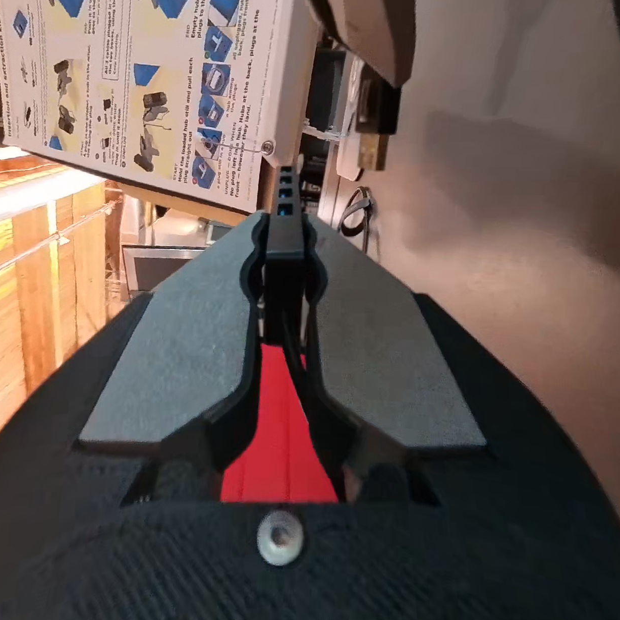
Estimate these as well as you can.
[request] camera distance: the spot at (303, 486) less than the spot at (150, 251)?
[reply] Yes.
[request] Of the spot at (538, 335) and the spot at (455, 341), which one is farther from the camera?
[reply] The spot at (538, 335) is deeper.
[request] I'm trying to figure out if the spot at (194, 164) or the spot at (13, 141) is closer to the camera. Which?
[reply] The spot at (194, 164) is closest.
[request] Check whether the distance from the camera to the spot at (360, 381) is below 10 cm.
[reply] Yes.
